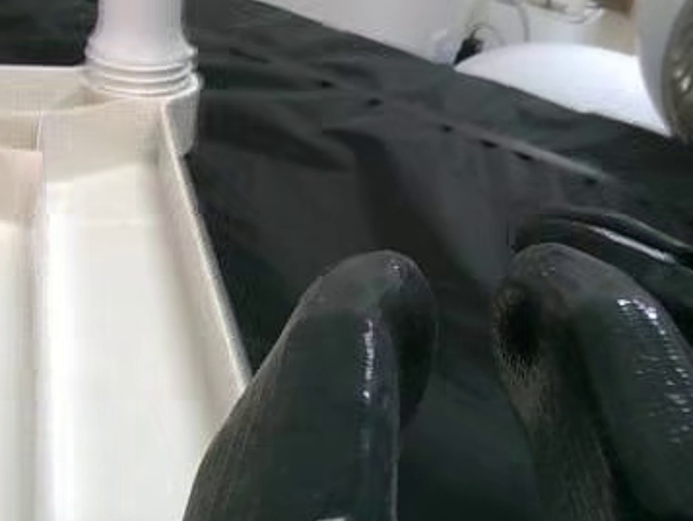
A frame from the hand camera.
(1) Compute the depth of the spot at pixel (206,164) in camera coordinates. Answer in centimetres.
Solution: 38.9 centimetres
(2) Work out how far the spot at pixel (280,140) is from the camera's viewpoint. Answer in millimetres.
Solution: 424 millimetres
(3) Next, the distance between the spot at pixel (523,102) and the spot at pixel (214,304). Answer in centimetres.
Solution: 36.4 centimetres
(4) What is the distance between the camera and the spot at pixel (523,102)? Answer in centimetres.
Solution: 55.4 centimetres
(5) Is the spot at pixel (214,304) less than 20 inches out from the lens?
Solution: Yes
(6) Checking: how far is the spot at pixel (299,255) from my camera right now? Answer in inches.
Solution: 13.1 inches
